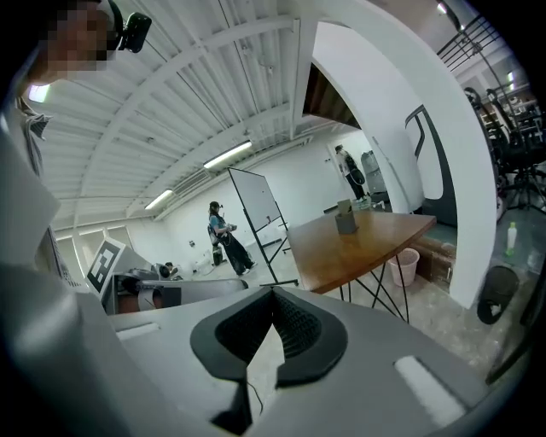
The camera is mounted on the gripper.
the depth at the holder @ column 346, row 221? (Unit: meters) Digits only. 0.589
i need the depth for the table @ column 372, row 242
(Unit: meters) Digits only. 0.416
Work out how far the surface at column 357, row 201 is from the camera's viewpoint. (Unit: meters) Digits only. 3.119
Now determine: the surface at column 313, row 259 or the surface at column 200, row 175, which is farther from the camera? surface at column 200, row 175
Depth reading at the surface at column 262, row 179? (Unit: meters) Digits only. 2.402
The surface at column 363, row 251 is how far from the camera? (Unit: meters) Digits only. 0.398
